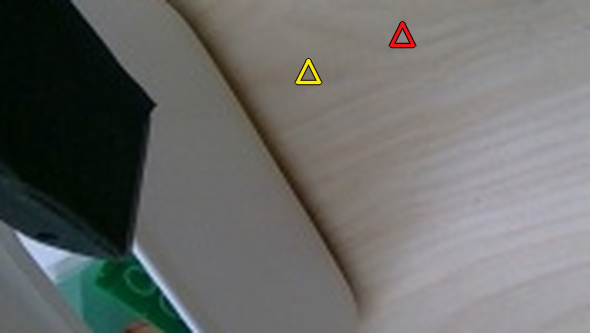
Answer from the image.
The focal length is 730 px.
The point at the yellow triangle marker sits 25 cm from the camera.
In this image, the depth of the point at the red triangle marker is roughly 23 cm.
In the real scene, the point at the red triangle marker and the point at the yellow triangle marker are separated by 4 cm, point to point.
